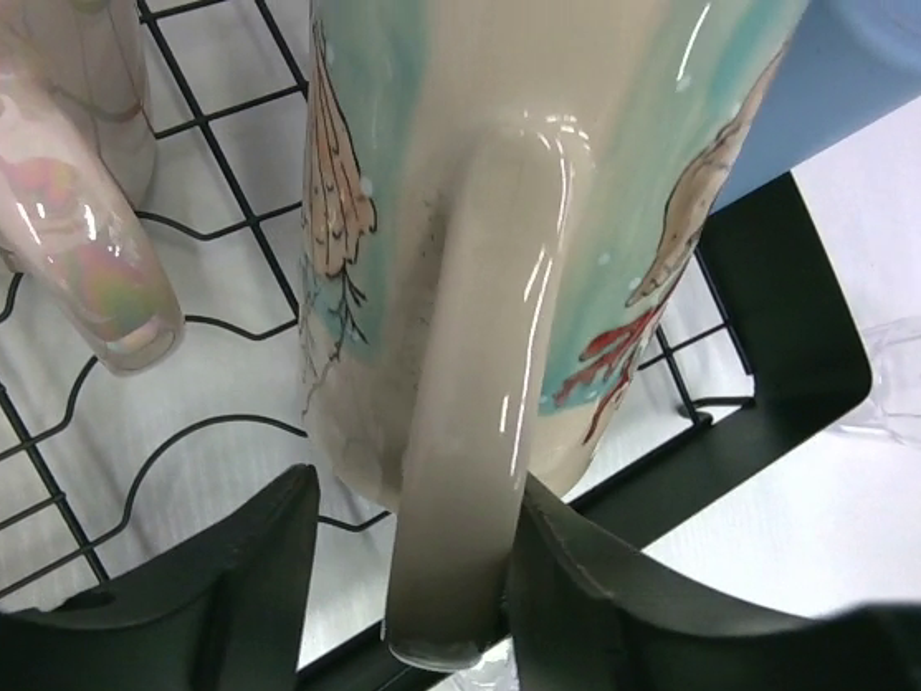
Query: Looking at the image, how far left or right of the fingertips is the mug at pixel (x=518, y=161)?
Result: right 1.5 centimetres
